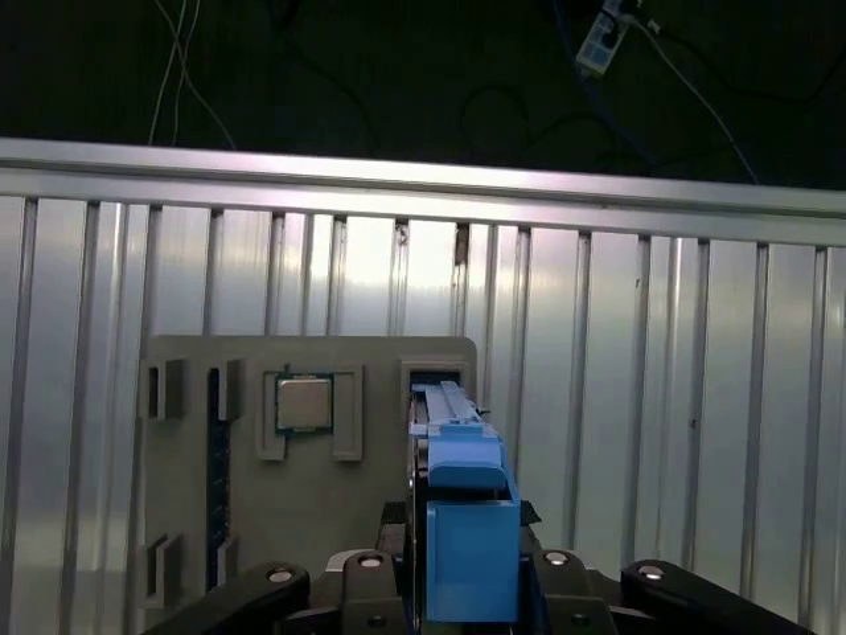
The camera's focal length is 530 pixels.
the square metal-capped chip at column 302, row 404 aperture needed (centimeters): 3.2
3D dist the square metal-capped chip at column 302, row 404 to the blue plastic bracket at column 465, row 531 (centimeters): 21.9
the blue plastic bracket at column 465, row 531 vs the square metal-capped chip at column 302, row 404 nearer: blue plastic bracket
